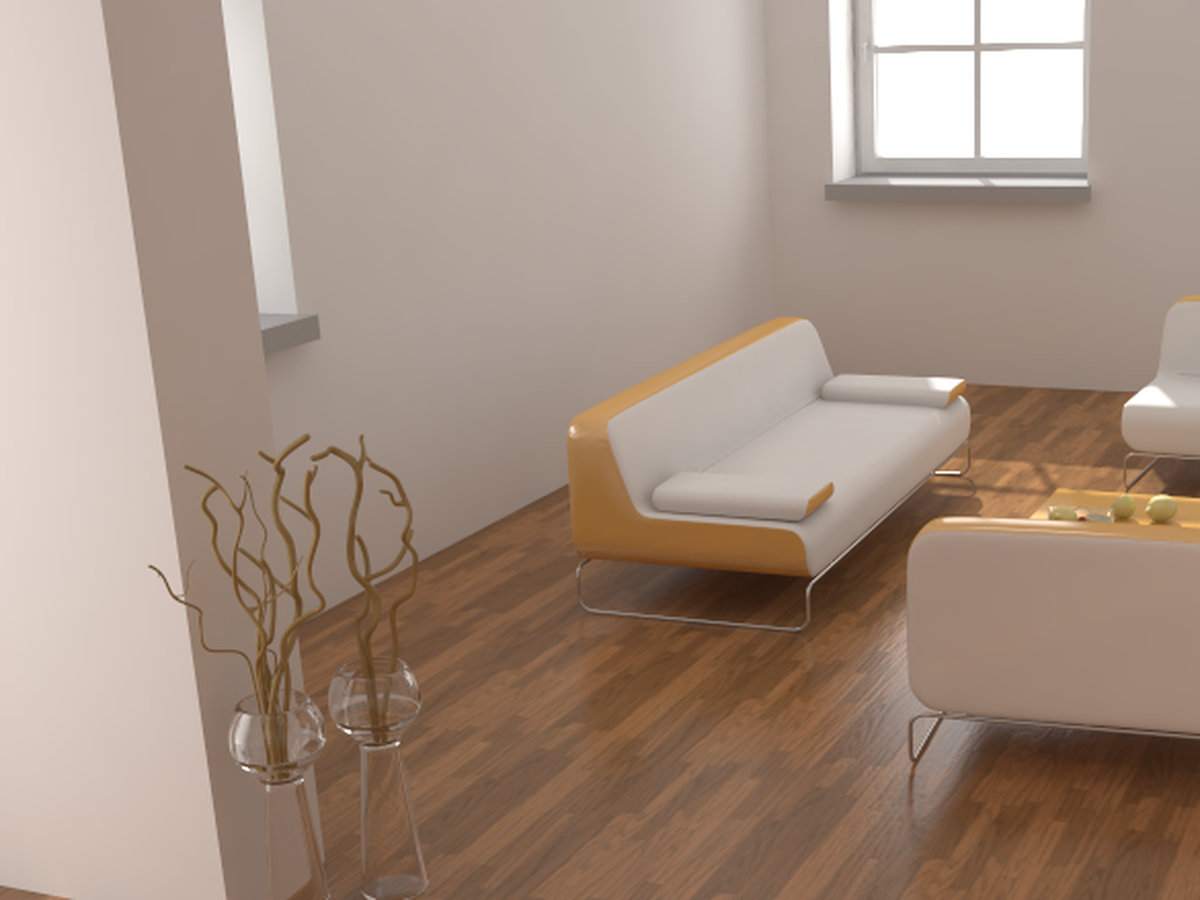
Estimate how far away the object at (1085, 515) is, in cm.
619.0
